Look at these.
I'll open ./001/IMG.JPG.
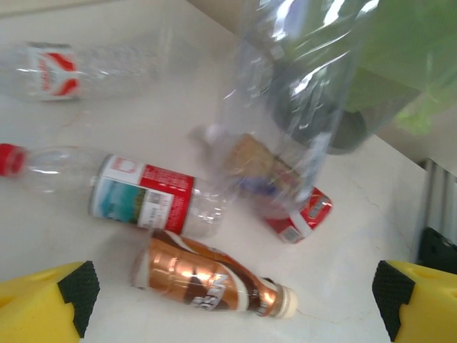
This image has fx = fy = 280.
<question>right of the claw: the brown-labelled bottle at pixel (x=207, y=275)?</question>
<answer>no</answer>
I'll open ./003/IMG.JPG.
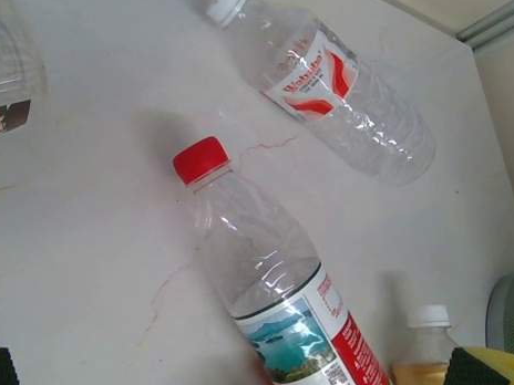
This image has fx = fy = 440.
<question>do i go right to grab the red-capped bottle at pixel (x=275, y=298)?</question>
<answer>yes</answer>
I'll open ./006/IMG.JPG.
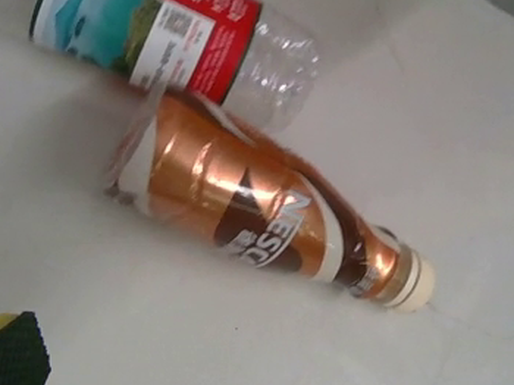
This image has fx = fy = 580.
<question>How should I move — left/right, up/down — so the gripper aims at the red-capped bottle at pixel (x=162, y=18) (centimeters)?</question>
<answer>7.1 to the left, then 0.4 up</answer>
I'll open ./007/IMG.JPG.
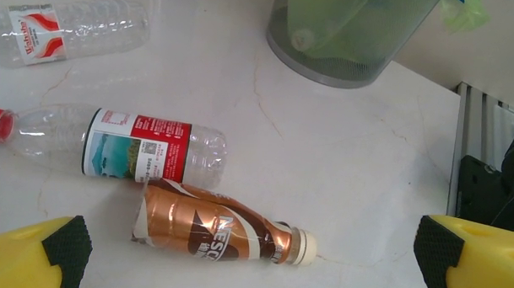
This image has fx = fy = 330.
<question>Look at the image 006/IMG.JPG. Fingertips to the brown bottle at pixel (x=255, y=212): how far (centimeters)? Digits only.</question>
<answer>14.3</answer>
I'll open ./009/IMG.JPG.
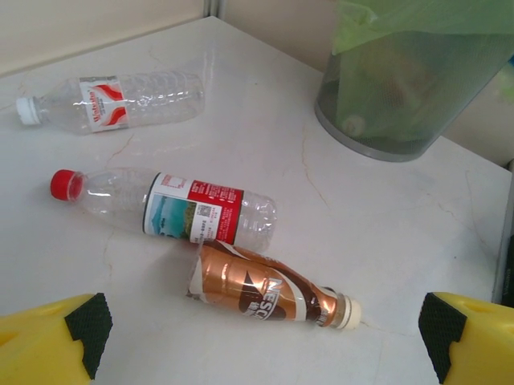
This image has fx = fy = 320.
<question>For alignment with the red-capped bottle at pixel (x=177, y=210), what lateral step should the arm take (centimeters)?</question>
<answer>7.9 to the left</answer>
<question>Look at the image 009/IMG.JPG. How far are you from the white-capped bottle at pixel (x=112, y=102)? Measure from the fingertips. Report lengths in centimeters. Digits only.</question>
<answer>37.8</answer>
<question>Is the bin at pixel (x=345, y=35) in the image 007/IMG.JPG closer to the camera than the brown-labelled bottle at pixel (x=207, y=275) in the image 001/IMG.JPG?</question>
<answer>no</answer>
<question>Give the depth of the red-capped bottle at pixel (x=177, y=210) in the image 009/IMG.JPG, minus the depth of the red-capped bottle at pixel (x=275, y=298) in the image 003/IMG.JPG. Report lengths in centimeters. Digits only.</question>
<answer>6.0</answer>
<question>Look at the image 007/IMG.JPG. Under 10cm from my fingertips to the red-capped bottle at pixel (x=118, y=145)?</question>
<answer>no</answer>
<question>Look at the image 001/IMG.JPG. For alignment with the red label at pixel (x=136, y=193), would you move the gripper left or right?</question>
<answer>left</answer>
